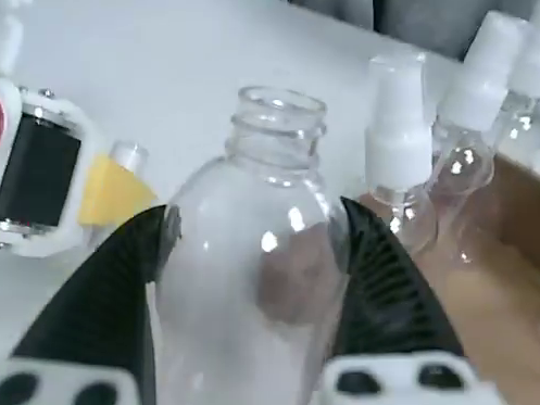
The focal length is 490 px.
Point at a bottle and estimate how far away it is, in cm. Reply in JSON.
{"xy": [399, 133], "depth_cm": 15.6}
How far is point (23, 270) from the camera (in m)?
0.272
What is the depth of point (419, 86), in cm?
15.1
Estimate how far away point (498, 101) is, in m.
0.183
